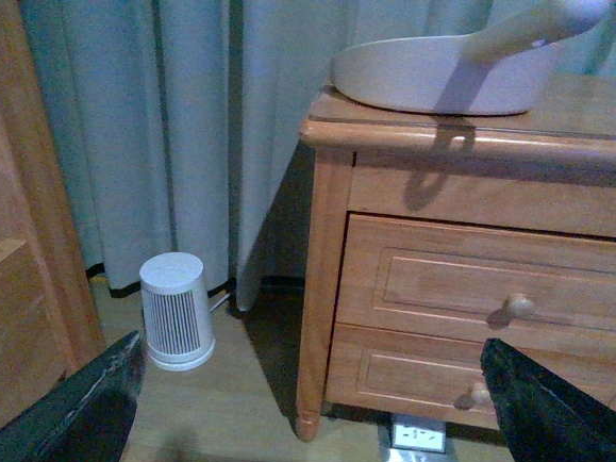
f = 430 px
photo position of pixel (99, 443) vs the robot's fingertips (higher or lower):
lower
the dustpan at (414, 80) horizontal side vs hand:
right
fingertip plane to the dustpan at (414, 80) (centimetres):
34.0
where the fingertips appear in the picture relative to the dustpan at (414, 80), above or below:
below
